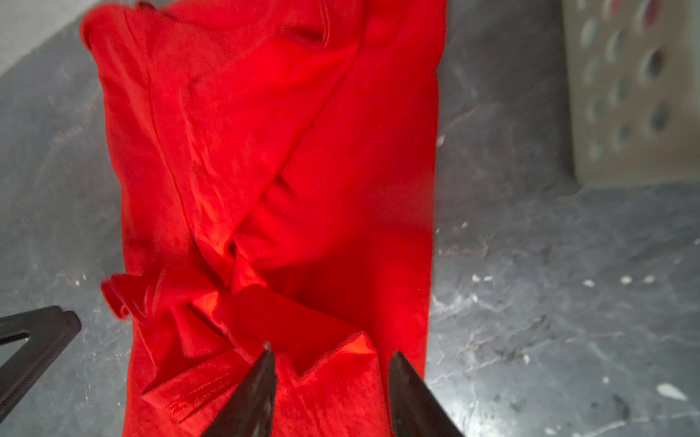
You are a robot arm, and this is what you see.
Give me the depth of the spot at (313,104). (Unit: centimetres) Tell me briefly. The spot at (313,104) sits about 15.8 cm away.
Give me the depth of the spot at (205,214). (Unit: centimetres) Tell me briefly. The spot at (205,214) sits about 17.2 cm away.
Give me the depth of the spot at (365,97). (Unit: centimetres) Tell me briefly. The spot at (365,97) sits about 15.4 cm away.
